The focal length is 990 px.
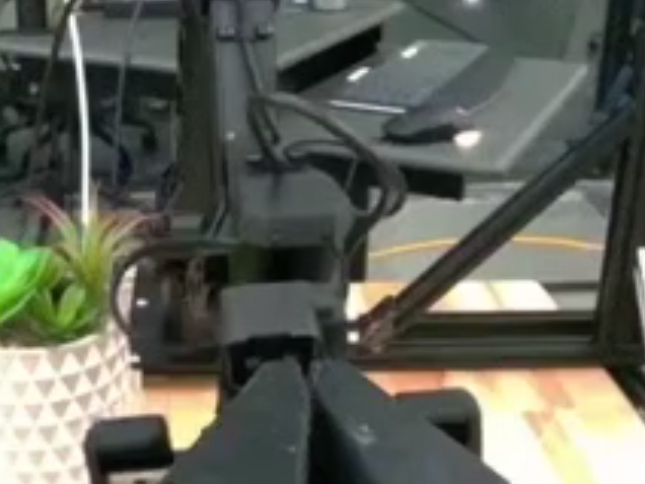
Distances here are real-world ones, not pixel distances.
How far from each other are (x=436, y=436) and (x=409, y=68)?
1469mm

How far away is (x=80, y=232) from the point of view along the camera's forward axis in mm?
674

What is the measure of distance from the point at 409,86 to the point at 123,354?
0.86 m

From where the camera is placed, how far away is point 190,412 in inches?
30.69

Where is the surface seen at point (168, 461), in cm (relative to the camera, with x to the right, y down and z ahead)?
(-7.7, 10.8, 48.0)

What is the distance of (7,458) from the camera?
0.64 m

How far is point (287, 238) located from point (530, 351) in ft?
1.39

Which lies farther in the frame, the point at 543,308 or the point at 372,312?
the point at 543,308

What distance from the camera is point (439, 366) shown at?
0.86 meters

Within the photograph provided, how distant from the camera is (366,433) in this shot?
8.7cm

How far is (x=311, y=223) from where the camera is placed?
20.37 inches

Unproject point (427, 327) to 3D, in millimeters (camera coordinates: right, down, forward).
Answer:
(91, 77, 906)

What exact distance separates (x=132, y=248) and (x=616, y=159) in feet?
1.32

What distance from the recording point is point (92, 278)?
0.66 meters

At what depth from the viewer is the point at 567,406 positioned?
0.82 metres

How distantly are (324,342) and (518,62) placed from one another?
1.24m

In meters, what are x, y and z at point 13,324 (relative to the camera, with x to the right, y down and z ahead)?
(-0.204, 0.054, 0.629)

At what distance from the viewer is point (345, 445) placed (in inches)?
3.35

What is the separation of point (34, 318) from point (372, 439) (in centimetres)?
58.1
